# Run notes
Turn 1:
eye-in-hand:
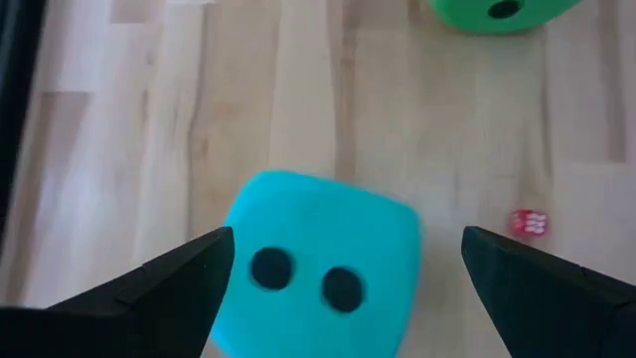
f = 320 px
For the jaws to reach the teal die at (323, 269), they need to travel 0.009 m to the left, 0.017 m down and 0.007 m forward.
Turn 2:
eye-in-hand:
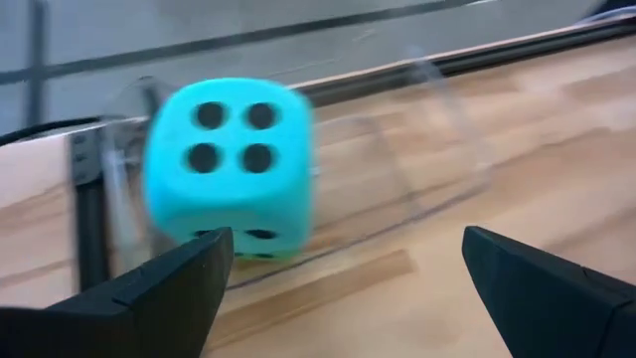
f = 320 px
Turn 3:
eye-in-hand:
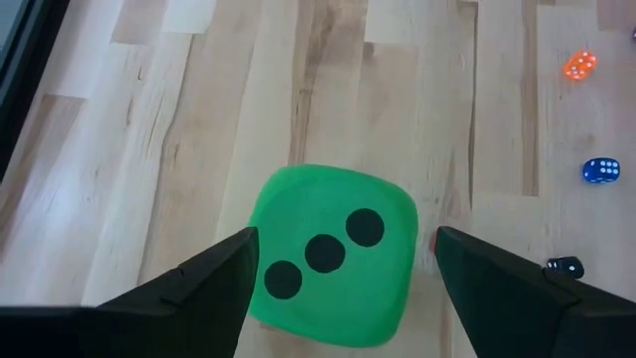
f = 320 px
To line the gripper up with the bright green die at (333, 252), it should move 0.005 m to the left and 0.023 m down.
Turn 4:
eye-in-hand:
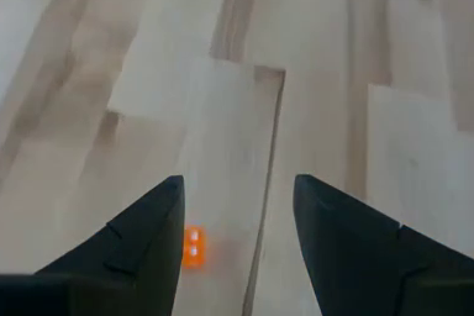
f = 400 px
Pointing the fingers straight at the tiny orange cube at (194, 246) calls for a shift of 0.015 m to the left and 0.053 m down.
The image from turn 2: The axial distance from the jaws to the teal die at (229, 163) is 0.059 m.
